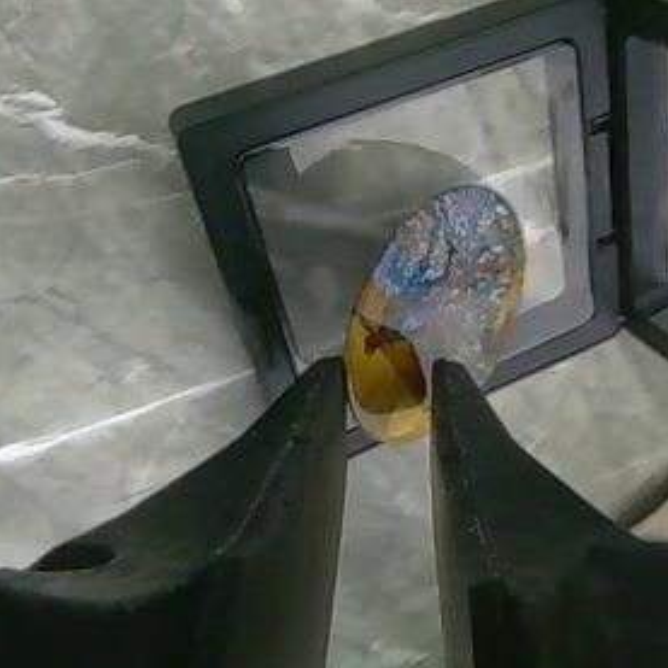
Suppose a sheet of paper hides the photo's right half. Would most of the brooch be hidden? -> Yes
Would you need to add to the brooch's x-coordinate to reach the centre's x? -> No
